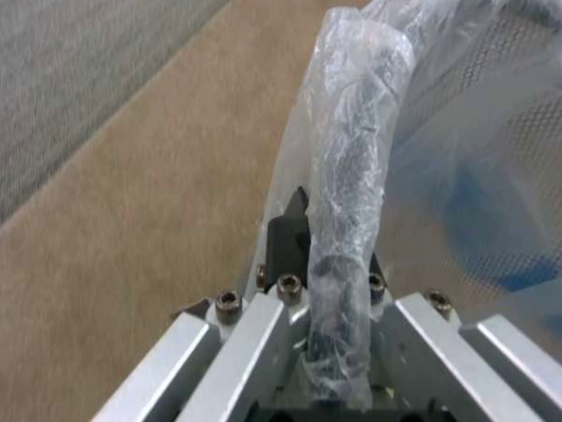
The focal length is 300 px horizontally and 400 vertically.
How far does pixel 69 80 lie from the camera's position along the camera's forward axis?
50.0 cm

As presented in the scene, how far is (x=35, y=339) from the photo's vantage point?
31.5 centimetres

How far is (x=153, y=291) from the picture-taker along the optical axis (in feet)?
1.220

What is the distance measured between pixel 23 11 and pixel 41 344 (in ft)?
1.629

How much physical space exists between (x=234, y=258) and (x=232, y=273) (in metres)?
0.018

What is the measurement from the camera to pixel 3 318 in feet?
1.037

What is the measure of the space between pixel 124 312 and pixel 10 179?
216mm

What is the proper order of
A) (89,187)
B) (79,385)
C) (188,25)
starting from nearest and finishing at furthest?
(79,385), (89,187), (188,25)

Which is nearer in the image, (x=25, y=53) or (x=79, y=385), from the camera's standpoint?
(x=79, y=385)

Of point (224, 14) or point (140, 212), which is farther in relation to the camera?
point (224, 14)

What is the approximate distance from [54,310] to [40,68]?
0.342 meters

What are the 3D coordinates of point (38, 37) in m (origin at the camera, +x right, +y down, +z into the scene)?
(-0.429, -0.230, 0.529)

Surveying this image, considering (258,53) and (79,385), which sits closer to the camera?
(79,385)

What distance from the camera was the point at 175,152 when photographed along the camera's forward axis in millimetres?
482

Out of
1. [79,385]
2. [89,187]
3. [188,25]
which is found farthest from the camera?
[188,25]

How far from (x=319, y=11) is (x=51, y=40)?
0.641 meters

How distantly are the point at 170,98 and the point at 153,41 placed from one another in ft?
0.443

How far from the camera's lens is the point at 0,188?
1.264ft

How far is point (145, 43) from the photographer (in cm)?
59.4

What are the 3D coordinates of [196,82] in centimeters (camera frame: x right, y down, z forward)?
(-16.1, -18.4, 57.5)

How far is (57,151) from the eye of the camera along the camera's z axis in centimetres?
43.1

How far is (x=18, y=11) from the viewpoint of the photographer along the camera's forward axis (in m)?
0.546

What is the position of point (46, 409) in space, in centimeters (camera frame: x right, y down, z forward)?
(-22.9, 14.5, 29.1)
